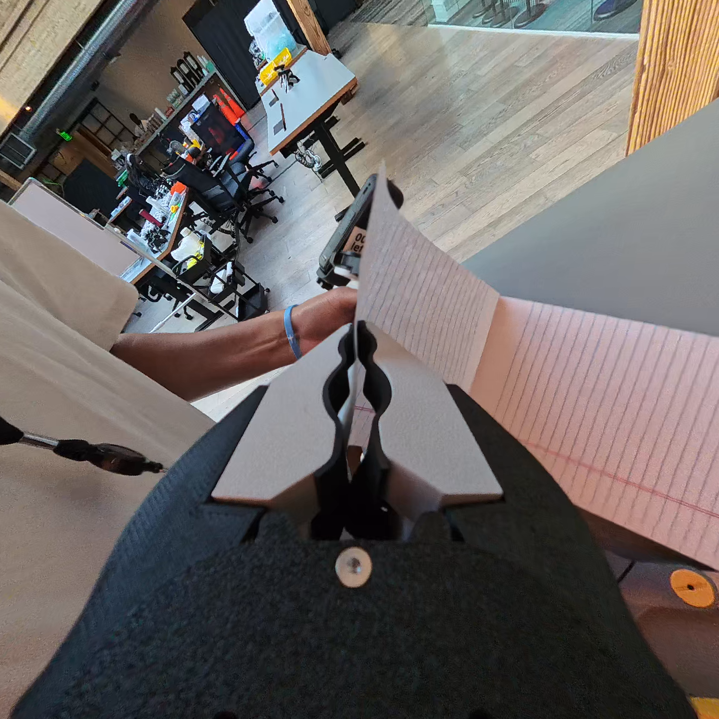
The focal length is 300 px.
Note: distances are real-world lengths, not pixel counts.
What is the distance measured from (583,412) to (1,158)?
843.7cm

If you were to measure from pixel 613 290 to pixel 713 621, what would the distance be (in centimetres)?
23.2

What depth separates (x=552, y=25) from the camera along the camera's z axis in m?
2.413

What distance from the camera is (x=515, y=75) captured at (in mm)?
2351

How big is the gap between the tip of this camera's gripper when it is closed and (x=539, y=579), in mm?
118

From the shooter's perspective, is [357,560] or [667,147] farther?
[667,147]

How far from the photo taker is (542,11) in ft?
8.468

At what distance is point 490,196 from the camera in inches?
73.24

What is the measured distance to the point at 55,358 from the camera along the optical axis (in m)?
0.221

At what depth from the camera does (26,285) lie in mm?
268

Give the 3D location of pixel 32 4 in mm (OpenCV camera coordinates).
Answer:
(-4751, -5165, 4386)

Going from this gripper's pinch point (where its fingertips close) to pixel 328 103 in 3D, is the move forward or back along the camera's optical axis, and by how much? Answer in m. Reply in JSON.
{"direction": "forward", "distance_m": 1.840}

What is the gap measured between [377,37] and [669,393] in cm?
701.2

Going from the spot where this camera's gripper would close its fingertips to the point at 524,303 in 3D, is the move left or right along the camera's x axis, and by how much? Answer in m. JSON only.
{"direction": "right", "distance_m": 0.161}

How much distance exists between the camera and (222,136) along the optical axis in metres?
4.129

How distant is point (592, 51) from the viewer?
2018 mm

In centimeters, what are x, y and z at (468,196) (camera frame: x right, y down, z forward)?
(71.3, -107.1, 197.6)

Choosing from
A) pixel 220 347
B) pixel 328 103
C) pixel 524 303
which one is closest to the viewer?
pixel 524 303

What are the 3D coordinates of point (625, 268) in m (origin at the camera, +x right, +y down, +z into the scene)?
(0.241, -0.082, 0.274)

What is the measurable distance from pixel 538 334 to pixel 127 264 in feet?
8.505

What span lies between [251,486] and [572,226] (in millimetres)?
398

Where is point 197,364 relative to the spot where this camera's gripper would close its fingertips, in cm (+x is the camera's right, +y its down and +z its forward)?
(-19.5, 2.2, 21.2)

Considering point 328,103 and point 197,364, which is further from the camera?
point 328,103

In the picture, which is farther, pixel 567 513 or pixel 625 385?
pixel 625 385

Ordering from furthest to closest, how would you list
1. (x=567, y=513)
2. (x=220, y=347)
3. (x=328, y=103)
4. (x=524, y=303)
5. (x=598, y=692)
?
1. (x=328, y=103)
2. (x=220, y=347)
3. (x=524, y=303)
4. (x=567, y=513)
5. (x=598, y=692)

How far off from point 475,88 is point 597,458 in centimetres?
345.7

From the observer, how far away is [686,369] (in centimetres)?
21.8
